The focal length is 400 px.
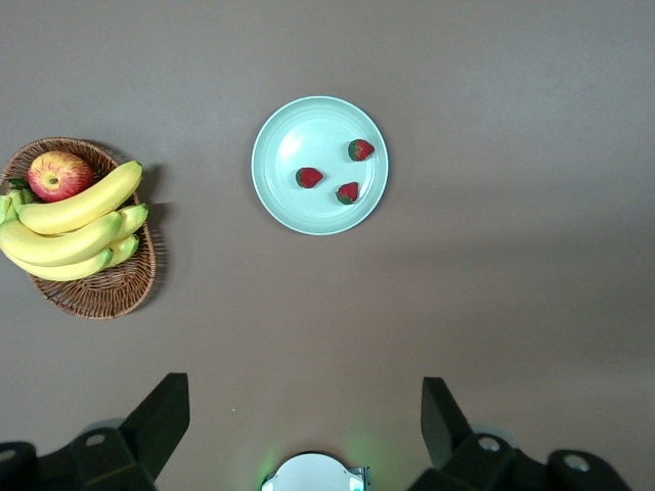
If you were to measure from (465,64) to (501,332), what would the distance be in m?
0.429

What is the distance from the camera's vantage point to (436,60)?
56.3 centimetres

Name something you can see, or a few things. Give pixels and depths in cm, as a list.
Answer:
- strawberries (309, 177): 57.3 cm
- plate (297, 127): 58.0 cm

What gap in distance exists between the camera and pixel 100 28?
0.551m

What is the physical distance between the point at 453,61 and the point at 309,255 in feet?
1.164

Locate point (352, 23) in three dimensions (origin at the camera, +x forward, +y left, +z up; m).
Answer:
(0.551, -0.031, 0.317)

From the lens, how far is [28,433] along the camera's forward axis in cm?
71.3

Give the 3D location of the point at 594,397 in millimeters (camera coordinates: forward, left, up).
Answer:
(697, -467, -262)

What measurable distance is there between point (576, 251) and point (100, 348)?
0.807 meters

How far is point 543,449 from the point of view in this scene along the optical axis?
2.373 feet

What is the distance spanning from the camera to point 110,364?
68.1 cm

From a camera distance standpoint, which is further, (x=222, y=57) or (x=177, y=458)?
(x=177, y=458)

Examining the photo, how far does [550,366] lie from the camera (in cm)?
68.2

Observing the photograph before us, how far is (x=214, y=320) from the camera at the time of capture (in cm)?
66.1

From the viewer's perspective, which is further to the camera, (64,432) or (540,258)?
(64,432)

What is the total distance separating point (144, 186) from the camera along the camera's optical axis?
0.606m

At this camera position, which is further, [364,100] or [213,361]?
[213,361]

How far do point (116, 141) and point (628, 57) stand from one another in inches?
29.83
